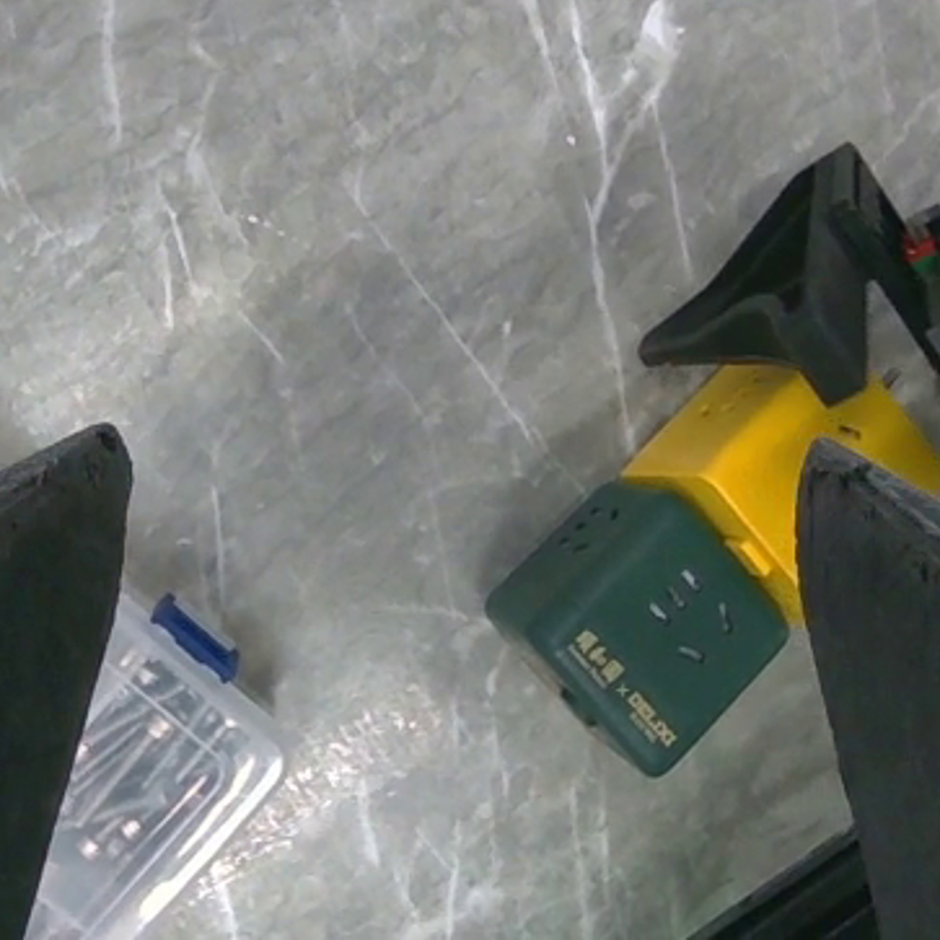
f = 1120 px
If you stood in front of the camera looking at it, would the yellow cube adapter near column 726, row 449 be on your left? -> Yes
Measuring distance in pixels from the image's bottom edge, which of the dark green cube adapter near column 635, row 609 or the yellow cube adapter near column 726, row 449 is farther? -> The yellow cube adapter
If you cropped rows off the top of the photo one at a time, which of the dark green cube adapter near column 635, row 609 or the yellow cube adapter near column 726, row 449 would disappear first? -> The yellow cube adapter
